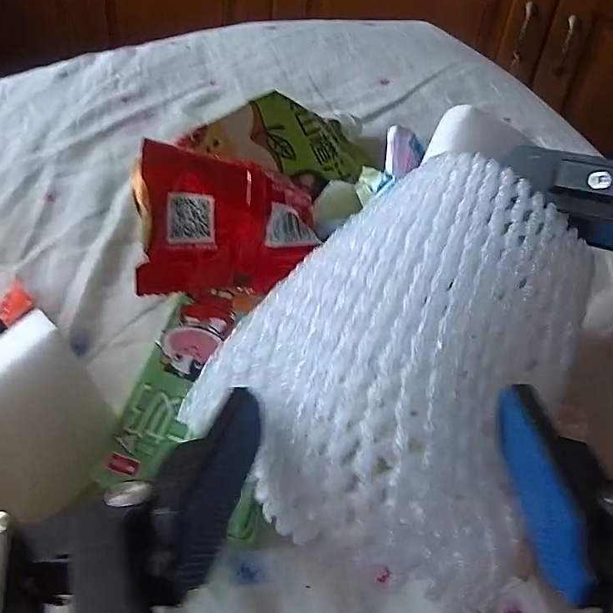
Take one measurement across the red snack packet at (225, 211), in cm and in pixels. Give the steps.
Actual size: about 4.2 cm
Edge pixels: (225, 159), (225, 286)
Size in the image = 286 - 159 = 127 px
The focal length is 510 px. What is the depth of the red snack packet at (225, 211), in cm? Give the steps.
Distance = focal length * actual size / size in the image = 510 * 4.2 / 127 = 16.9 cm
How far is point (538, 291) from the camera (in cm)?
12.1
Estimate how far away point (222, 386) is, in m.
0.118
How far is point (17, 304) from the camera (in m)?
0.161
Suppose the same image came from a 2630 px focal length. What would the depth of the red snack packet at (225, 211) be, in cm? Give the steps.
Distance = focal length * actual size / size in the image = 2630 * 4.2 / 127 = 87.0 cm
